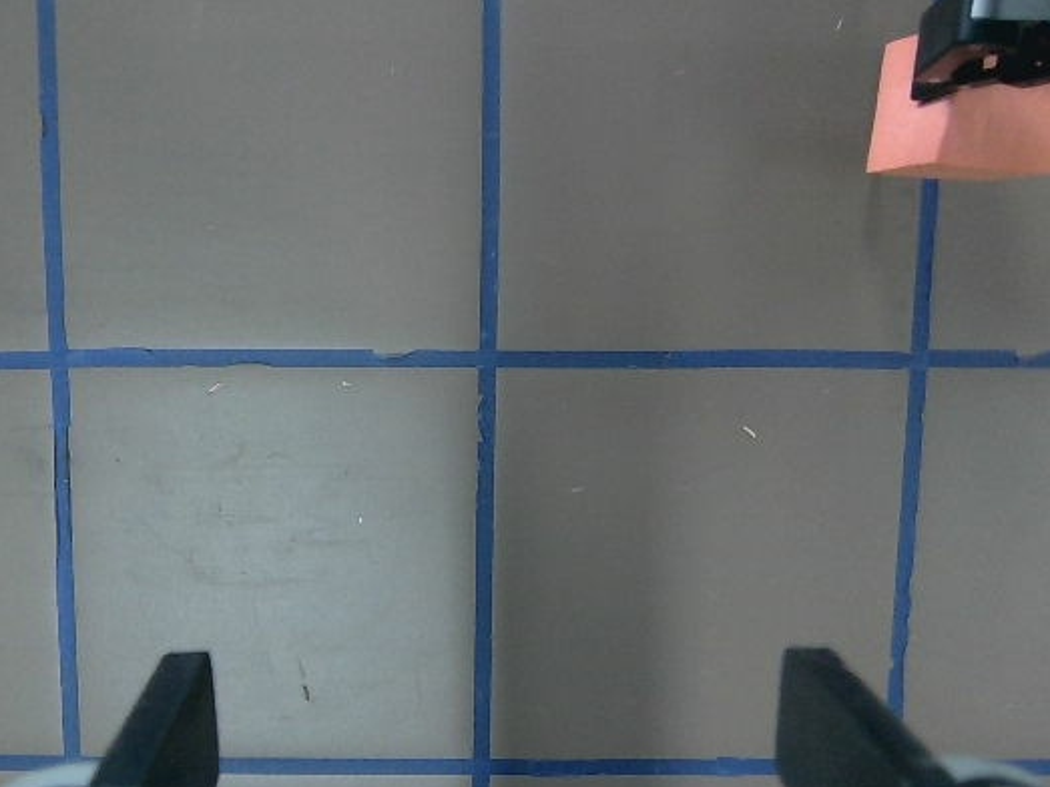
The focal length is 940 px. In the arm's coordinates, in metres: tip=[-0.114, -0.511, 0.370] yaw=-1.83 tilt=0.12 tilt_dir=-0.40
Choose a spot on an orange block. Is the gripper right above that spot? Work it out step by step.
Orange block: pixel (984, 133)
Going straight down, the gripper lands at: (453, 455)
Gap right in the image ≈ 0.234 m
Gap up in the image ≈ 0.149 m
Image right, in the arm's axes = (cos(yaw), sin(yaw)) = (cos(-1.83), sin(-1.83)) = (-0.256, -0.967)
Image up, in the arm's axes = (-sin(yaw), cos(yaw)) = (0.967, -0.256)
Move = gap right × image right + gap up × image up = 0.234 × (-0.256, -0.967) + 0.149 × (0.967, -0.256) = (0.084, -0.264) m
Target = tip + move = (-0.114, -0.511) + (0.084, -0.264) = (-0.030, -0.775) m
Distance to move = √(0.084² + (-0.264)²) = 0.277 m
Lined up (within 0.02 m)? 0.277 ≥ 0.02, so no
